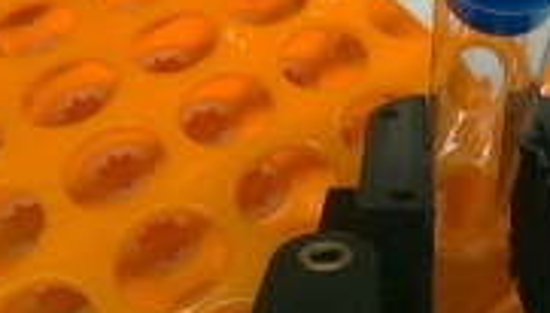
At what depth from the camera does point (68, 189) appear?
12.7 cm

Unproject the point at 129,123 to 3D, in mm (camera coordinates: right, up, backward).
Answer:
(-27, 6, -133)

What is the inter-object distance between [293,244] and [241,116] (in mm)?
62

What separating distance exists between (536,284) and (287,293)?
34mm

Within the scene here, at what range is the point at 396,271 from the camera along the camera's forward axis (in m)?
0.08

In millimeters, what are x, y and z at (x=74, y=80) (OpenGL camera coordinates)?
(-40, 16, -144)

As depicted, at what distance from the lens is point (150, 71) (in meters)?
0.14

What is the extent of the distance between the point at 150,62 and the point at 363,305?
9.5 cm

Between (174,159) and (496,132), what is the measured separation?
6.9cm

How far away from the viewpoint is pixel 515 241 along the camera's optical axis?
8.8 cm

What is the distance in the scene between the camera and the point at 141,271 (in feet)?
0.39

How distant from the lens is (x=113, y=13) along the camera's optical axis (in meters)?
0.15

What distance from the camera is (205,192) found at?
122mm

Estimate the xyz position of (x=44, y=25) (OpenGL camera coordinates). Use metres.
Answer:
(-0.048, 0.028, -0.154)

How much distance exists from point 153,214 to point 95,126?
2.4 centimetres

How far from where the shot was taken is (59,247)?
0.12 m

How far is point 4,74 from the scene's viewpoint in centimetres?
14.5

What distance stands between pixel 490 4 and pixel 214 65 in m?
0.09
